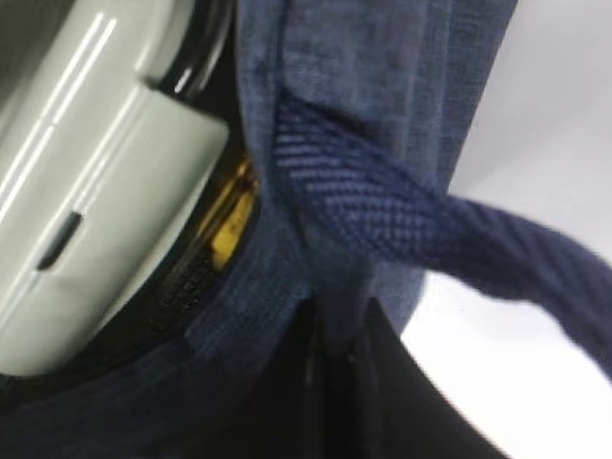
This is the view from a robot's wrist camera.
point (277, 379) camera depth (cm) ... 8.8
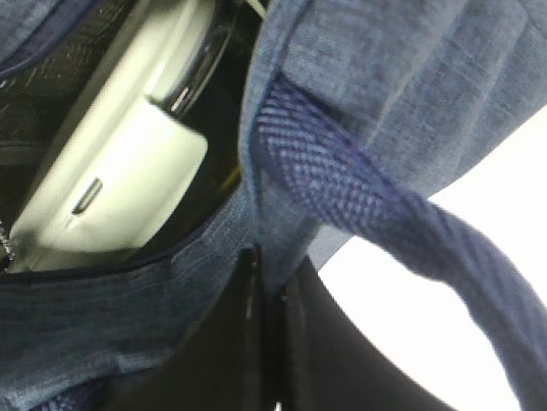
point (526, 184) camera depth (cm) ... 25.4
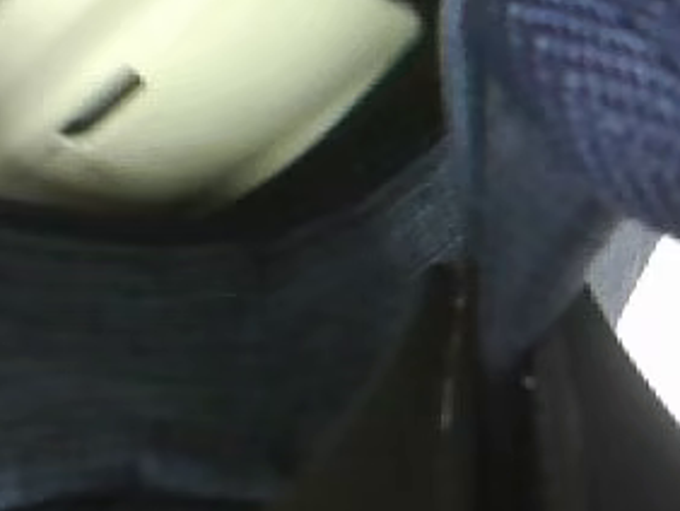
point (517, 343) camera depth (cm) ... 10.1
